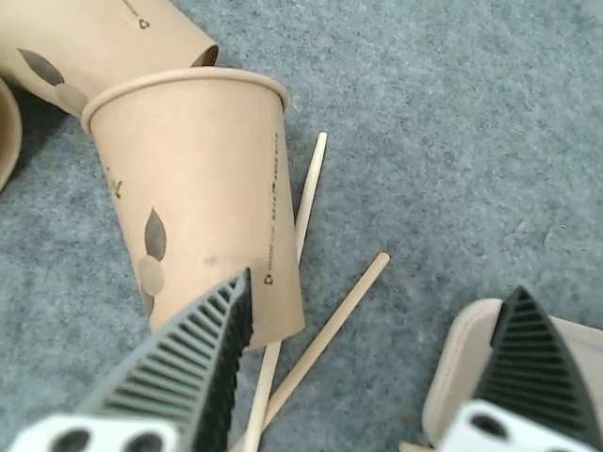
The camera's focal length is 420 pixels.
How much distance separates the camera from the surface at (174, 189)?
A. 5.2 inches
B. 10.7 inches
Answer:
A
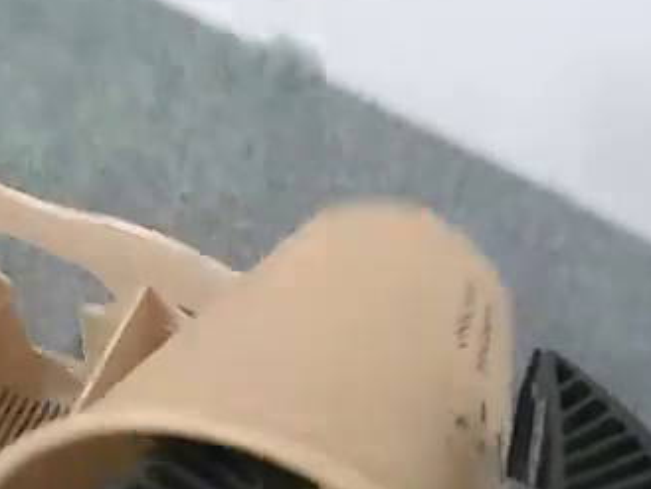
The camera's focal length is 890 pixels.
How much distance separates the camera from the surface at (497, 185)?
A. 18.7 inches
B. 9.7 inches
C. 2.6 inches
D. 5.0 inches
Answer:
A
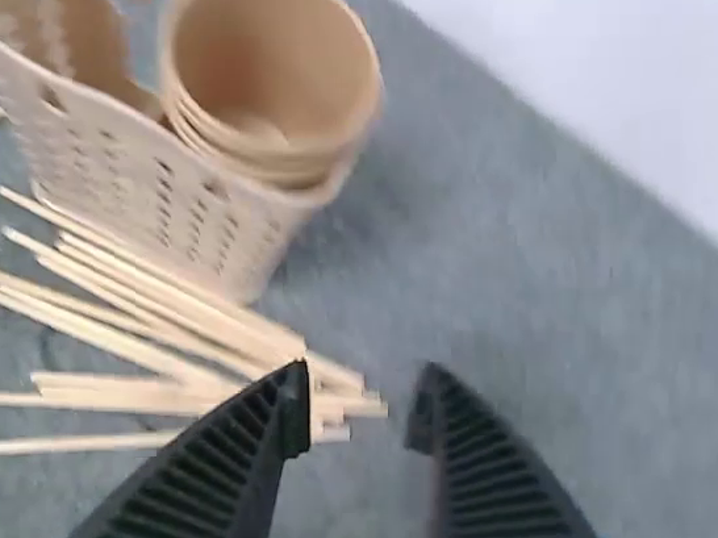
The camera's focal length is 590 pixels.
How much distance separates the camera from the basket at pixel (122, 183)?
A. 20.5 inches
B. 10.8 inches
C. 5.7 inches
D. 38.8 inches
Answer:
B
